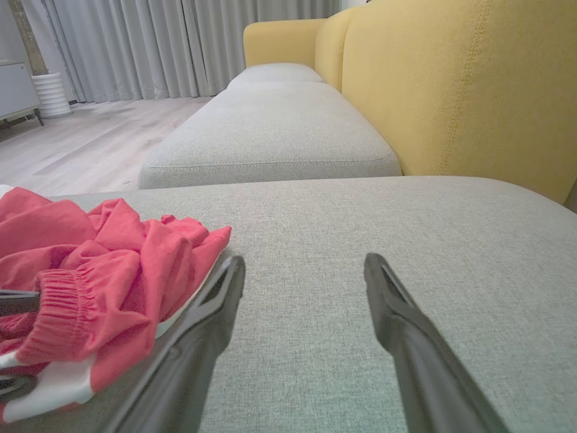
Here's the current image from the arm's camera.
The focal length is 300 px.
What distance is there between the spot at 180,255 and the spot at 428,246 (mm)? 205 mm.
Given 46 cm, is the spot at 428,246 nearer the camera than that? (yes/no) Yes.
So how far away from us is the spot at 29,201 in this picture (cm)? 22.4 cm.
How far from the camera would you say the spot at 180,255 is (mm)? 190 mm.
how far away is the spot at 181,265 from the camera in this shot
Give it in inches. 7.4 in.
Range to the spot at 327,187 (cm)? 38.3 cm.
